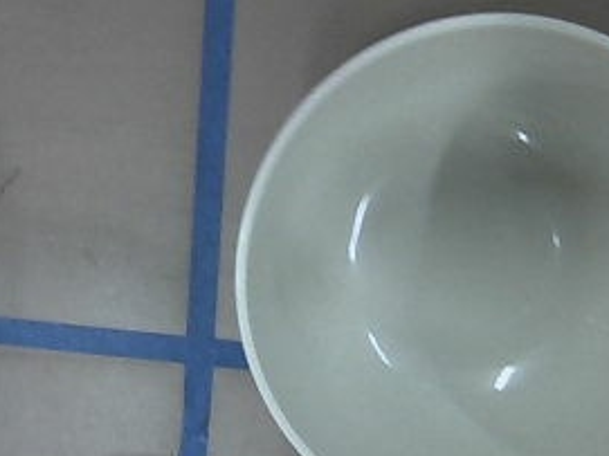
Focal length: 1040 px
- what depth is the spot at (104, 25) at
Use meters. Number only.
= 0.355
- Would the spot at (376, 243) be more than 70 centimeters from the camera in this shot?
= No.
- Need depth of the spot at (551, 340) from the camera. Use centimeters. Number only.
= 36.5
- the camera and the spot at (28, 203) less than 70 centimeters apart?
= Yes.
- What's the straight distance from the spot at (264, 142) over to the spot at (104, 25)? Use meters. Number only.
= 0.065
